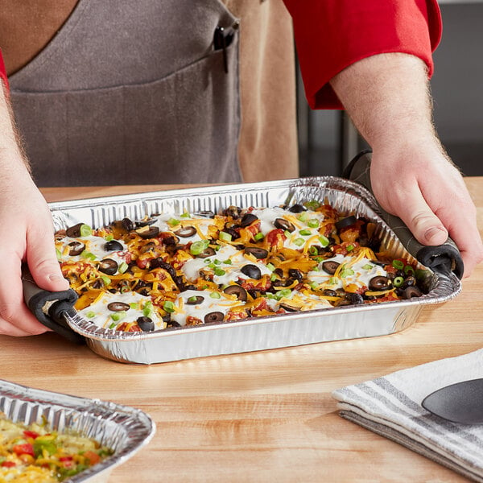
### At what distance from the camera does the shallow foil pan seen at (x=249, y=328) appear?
35.7 inches

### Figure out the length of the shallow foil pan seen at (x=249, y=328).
12.8 inches

